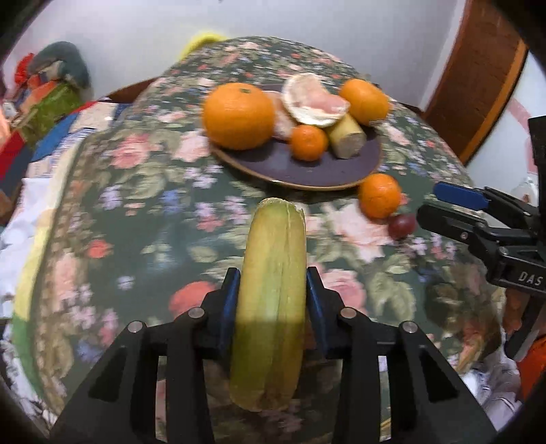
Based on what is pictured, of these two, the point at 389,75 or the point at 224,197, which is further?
the point at 389,75

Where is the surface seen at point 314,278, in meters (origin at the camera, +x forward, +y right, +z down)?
(0.104, 0.021, 0.030)

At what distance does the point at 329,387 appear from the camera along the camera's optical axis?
9.1 centimetres

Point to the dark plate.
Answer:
(290, 167)

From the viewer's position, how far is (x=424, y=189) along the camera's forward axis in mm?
189

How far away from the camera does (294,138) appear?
17.5cm

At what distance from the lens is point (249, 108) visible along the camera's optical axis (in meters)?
0.146

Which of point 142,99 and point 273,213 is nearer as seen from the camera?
point 273,213

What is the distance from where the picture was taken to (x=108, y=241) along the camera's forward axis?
4.82 inches

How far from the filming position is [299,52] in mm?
454

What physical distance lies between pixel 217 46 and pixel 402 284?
672mm

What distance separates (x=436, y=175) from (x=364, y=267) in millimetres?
196

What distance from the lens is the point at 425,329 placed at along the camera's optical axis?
0.353 feet

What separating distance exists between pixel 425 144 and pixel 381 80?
1.736 meters

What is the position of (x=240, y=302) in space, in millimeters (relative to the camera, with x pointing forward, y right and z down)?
(92, -15, 38)

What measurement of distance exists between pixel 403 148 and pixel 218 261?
258 millimetres

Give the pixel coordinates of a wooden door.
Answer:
(478, 85)

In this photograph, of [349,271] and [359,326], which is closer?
[359,326]

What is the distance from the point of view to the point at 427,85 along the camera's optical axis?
4.547 ft
